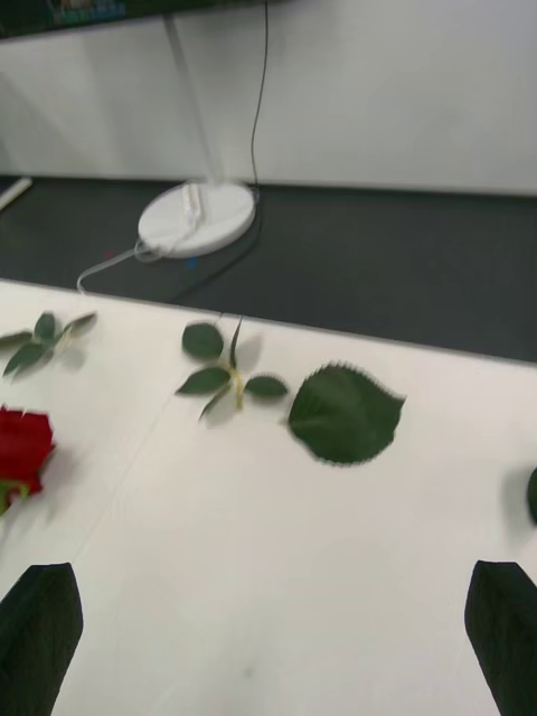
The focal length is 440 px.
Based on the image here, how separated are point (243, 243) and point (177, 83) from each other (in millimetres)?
748

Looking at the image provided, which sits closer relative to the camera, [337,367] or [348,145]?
[337,367]

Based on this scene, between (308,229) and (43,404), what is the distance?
159.3 cm

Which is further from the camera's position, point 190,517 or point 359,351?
point 359,351

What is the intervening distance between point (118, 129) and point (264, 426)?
225.4cm

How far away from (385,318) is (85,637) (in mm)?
1347

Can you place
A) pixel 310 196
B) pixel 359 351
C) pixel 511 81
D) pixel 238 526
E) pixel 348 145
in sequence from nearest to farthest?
pixel 238 526, pixel 359 351, pixel 511 81, pixel 348 145, pixel 310 196

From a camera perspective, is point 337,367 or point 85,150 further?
point 85,150

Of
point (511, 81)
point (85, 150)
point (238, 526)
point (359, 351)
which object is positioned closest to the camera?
point (238, 526)

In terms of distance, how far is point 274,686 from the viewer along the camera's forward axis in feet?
0.94

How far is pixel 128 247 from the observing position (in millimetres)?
2035

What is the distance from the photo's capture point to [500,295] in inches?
58.06

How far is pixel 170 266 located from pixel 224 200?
43.2 cm

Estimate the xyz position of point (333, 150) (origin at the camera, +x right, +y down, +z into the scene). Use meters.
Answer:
(0.307, -0.906, 1.892)

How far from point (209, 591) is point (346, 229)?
5.646 feet

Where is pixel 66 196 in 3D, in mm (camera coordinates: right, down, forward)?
(-1106, -920, 2458)

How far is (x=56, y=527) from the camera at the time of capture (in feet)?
1.26

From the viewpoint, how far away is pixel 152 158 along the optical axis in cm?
224.4

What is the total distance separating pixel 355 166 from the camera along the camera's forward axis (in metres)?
1.92

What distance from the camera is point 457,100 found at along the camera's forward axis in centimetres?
158.4

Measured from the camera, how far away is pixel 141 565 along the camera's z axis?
13.83 inches

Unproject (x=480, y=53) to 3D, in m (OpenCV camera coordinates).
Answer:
(0.722, -1.020, 1.445)

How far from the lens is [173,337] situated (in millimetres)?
513
